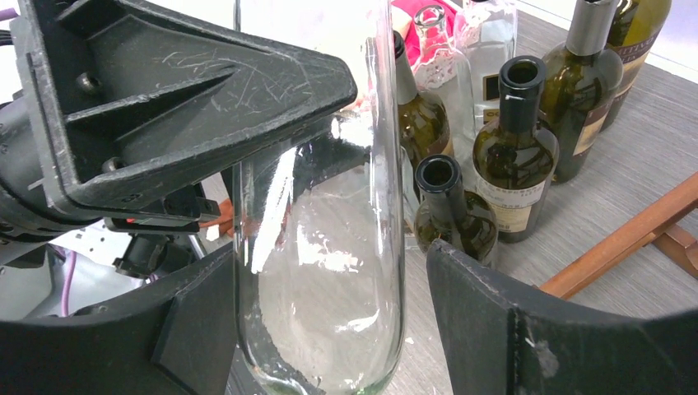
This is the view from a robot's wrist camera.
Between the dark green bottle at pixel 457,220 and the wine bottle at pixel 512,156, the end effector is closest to the dark green bottle.
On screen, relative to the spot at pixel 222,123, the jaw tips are lower.
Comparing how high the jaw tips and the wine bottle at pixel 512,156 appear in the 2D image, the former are lower.
